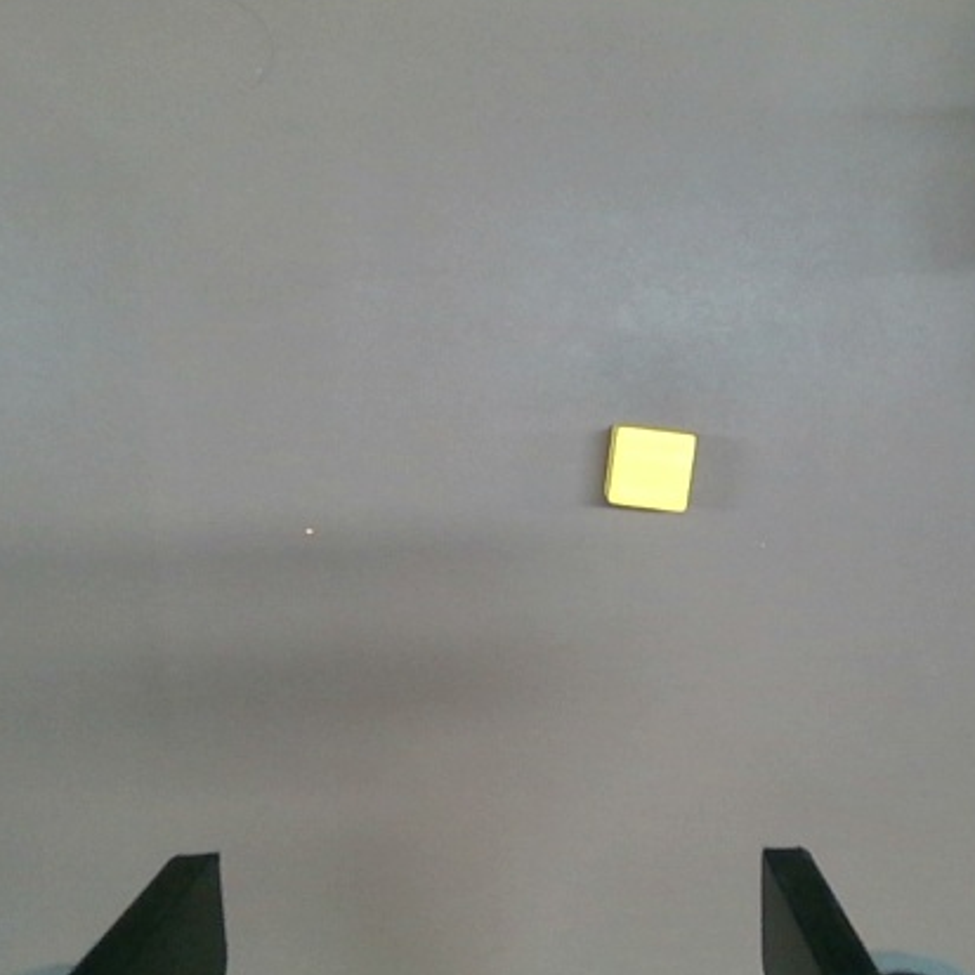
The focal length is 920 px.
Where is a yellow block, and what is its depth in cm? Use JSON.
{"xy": [650, 470], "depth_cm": 58.1}
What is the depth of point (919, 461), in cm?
62.8
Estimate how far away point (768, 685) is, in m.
0.65
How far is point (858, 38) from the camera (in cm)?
58.8
